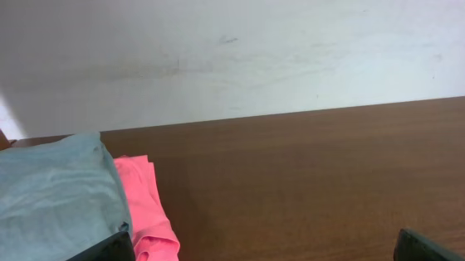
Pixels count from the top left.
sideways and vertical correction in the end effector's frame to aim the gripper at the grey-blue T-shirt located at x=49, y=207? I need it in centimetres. left: 19.6 cm, then down: 8.1 cm
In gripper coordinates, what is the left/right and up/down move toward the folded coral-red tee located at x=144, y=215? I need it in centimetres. left: 13.5 cm, then down: 12.5 cm
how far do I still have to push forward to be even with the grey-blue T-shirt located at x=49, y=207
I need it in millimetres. about 122 mm
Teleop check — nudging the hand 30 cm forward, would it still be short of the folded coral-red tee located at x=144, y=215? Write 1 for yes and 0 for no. 0
